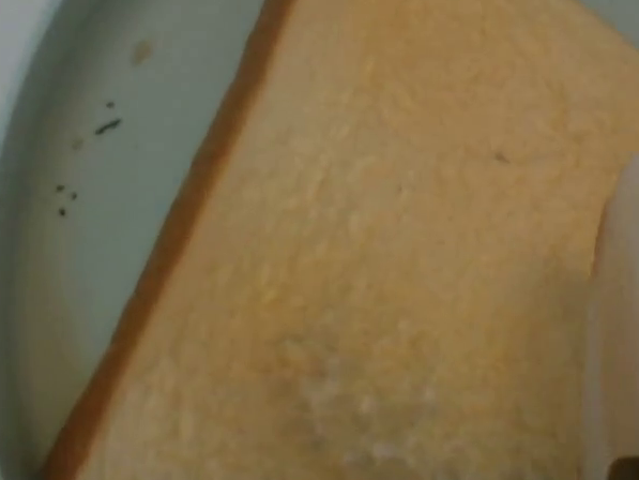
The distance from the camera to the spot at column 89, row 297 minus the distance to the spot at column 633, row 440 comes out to 1.9 inches.
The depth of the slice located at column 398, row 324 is 6.3 inches.
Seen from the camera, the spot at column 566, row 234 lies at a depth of 6.9 inches.
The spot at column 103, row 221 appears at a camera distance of 6.5 inches.
